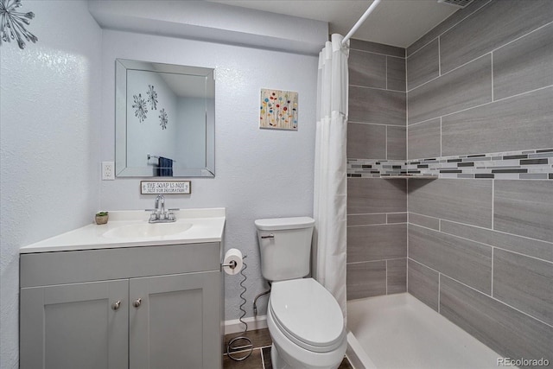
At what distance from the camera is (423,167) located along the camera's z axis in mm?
1643

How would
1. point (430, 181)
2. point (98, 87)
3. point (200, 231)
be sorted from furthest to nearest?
1. point (430, 181)
2. point (98, 87)
3. point (200, 231)

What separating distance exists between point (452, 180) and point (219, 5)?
1986 millimetres

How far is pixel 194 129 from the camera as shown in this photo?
143cm

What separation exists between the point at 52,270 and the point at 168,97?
1.12 metres

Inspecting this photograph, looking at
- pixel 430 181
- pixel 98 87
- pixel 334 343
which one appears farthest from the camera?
pixel 430 181

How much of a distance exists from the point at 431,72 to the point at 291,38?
1.11m

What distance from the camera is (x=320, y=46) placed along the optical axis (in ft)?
4.97

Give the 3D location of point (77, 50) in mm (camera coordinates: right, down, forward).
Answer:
(-1088, -731, 1118)

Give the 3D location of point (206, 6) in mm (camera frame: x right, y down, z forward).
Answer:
(-453, -1160, 1335)

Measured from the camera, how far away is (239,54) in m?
1.49

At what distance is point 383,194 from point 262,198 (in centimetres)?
103

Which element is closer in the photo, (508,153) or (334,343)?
(334,343)

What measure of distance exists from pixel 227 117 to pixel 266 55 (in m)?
0.56

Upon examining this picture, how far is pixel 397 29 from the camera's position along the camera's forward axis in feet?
5.16

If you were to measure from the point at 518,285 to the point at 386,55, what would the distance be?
1795 millimetres

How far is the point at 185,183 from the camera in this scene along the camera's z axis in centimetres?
142

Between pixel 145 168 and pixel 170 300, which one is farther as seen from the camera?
pixel 145 168

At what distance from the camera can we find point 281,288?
1.26m

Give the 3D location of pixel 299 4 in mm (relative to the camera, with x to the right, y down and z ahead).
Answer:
(151, -1182, 1347)

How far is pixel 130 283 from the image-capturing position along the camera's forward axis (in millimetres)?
895

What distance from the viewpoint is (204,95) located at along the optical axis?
4.71 feet

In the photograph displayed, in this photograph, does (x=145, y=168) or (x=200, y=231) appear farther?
(x=145, y=168)
